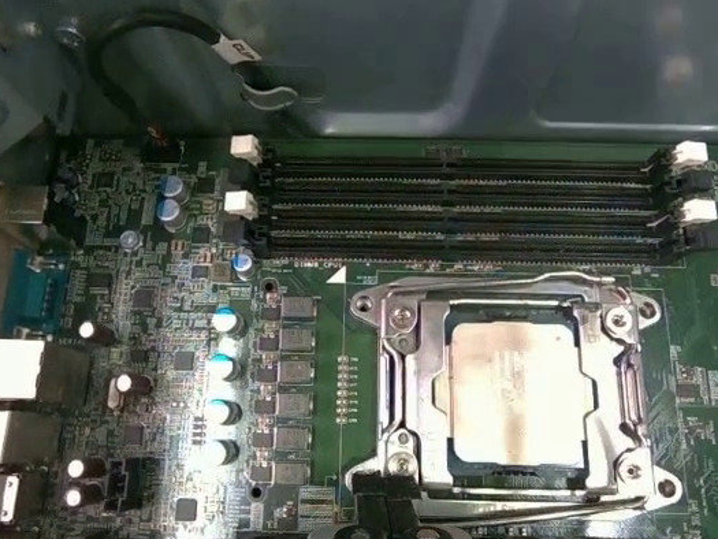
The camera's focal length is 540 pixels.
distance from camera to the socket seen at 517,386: 16.8 cm.
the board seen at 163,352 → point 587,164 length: 16.1 cm.
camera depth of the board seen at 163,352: 18.0 cm.
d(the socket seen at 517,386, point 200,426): 10.2 cm.
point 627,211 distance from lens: 18.9 cm.
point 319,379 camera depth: 17.7 cm.
